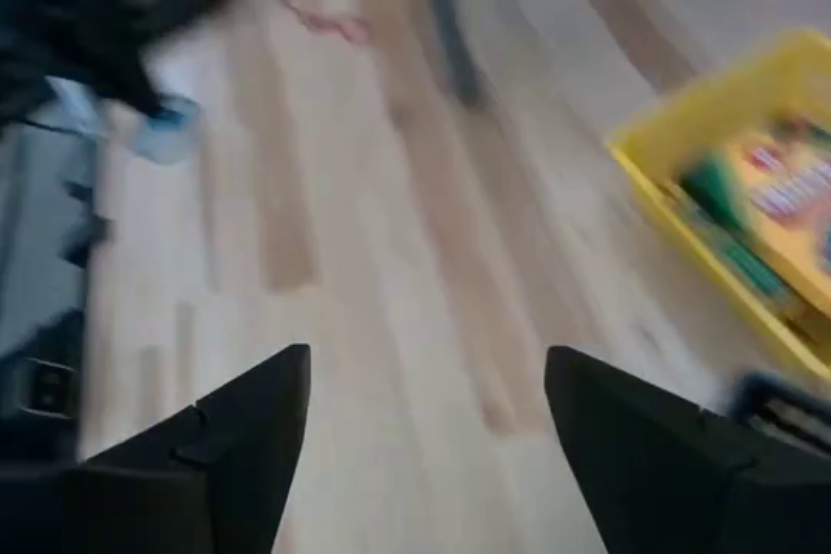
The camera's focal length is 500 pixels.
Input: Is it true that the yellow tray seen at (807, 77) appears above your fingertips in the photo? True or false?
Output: True
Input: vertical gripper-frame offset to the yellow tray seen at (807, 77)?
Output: 6.4 centimetres up
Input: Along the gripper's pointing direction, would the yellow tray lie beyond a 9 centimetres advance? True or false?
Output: True
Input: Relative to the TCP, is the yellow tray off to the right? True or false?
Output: True
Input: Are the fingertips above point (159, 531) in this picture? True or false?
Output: True
